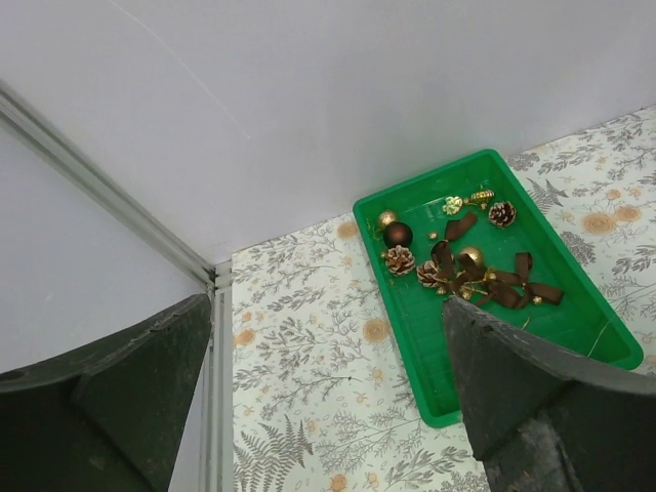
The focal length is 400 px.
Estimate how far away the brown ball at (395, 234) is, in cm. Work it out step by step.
Actual span ≈ 4.5 cm
Edges: (383, 234), (412, 234)
Apparent span = 412 − 383 = 29 px
Depth = focal length × actual span ÷ apparent span = 400 × 4.5 ÷ 29 = 62.1 cm
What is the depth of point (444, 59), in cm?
52.9
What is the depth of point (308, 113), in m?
0.561
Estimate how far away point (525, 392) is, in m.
0.085
